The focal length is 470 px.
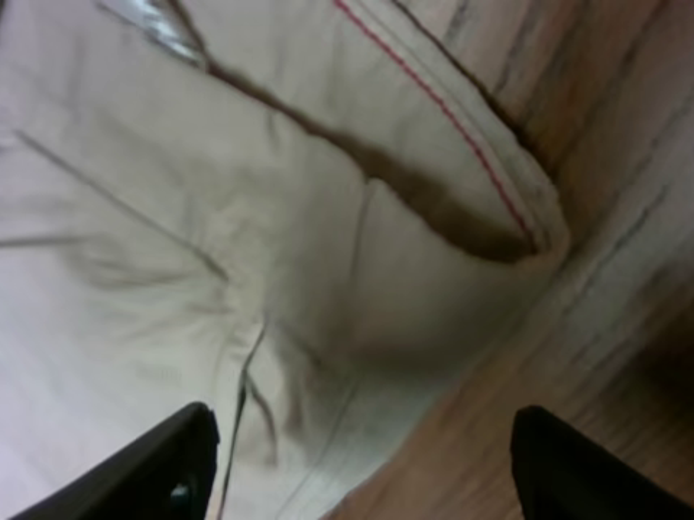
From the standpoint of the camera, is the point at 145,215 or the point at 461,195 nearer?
the point at 461,195

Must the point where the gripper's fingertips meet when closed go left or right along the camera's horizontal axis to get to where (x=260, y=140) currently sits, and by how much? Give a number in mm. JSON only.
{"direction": "left", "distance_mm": 23}

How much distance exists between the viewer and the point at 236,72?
0.107m

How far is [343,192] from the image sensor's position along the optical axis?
0.348 feet

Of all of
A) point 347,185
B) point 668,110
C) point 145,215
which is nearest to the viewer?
point 668,110

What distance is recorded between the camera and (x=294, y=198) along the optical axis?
0.367ft

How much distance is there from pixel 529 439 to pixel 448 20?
80 mm

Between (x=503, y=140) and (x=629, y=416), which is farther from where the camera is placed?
(x=629, y=416)

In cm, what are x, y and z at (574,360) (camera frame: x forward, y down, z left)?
(11.4, 2.5, -5.6)

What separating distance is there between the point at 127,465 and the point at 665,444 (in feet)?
0.406

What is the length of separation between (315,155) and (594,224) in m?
0.062

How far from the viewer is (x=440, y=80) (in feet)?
0.305

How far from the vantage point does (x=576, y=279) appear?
104mm

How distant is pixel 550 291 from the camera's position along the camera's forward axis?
107 mm

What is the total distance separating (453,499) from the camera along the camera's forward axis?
153 millimetres

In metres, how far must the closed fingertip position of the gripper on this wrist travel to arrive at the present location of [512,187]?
0.059

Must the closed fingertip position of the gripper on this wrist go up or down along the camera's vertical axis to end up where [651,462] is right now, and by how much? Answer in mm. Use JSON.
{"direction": "down", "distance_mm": 19}

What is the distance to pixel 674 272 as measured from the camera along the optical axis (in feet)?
0.315

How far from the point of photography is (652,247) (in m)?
0.095

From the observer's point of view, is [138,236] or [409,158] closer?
[409,158]

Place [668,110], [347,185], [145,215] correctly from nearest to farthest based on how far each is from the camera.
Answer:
[668,110] < [347,185] < [145,215]

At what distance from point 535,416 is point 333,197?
62 mm

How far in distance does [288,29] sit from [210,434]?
8.5 centimetres

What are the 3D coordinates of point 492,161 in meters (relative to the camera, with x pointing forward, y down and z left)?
(0.096, -0.020, -0.030)

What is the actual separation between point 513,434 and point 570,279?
0.037 metres

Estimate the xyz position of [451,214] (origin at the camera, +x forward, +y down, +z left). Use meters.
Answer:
(0.103, -0.010, -0.023)

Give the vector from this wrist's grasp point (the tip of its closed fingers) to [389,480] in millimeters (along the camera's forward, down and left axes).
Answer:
(65, 41, -12)
